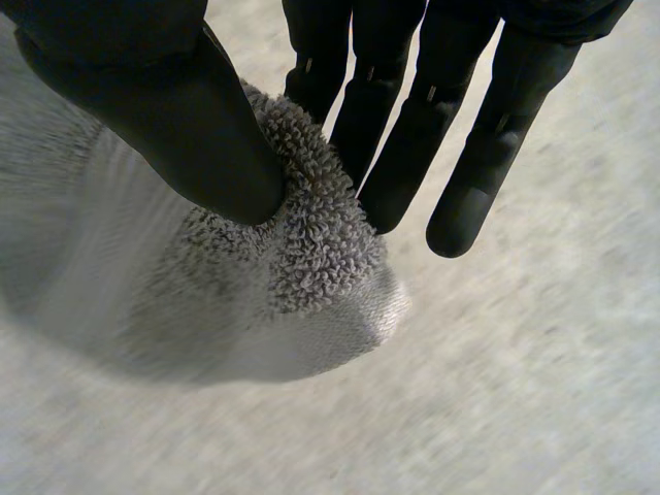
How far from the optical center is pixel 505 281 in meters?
0.663

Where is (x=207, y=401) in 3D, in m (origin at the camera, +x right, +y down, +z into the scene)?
(-0.158, 0.210, 0.540)

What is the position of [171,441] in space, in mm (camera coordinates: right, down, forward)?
(-202, 258, 527)

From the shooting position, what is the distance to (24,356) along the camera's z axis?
48.8 centimetres

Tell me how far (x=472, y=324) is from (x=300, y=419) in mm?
303

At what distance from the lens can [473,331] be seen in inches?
25.34

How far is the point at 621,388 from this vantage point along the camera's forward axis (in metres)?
0.711

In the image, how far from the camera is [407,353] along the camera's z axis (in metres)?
0.614

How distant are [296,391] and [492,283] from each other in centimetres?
35.3

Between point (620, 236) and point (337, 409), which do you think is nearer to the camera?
point (337, 409)

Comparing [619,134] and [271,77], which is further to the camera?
[619,134]

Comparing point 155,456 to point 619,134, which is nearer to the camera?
point 155,456

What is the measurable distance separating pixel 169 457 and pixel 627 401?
2.502ft

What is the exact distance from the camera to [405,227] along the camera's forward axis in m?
0.622

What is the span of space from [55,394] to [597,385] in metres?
0.833

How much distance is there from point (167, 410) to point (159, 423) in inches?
0.71

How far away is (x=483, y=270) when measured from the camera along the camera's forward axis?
65.3cm

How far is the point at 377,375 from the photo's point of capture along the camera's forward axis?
0.601 meters

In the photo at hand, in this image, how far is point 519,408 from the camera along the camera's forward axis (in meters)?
0.659

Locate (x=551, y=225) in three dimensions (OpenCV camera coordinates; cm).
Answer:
(38.4, -3.2, 69.1)

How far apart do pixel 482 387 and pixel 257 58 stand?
1.986ft
